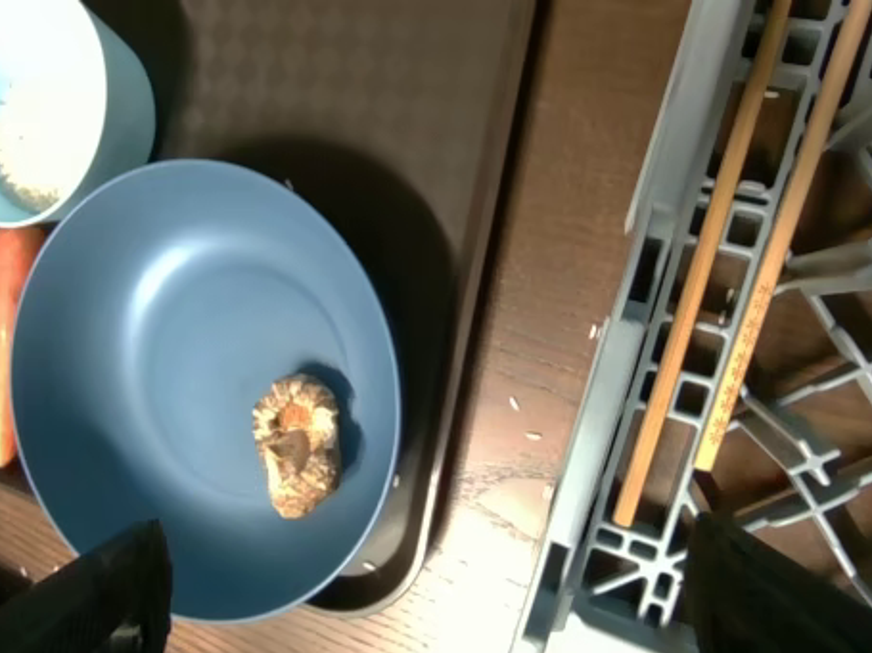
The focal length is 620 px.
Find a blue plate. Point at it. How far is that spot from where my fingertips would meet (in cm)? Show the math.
Where the fingertips would meet: pixel (431, 570), depth: about 9.5 cm
Blue plate: pixel (198, 295), depth: about 31.4 cm
Forward = object depth - fingertip depth = 31.4 - 9.5 = 21.9 cm
Right of the fingertips: about -11.8 cm
Down from the fingertips: about -5.8 cm
Total distance = sqrt(forward^2 + right^2 + down^2) = sqrt(21.9^2 + (-11.8)^2 + (-5.8)^2) = 25.5 cm
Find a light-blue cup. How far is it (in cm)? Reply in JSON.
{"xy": [6, 41], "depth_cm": 31.6}
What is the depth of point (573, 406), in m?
0.27
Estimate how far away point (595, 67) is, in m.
0.26
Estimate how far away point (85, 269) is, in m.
0.30
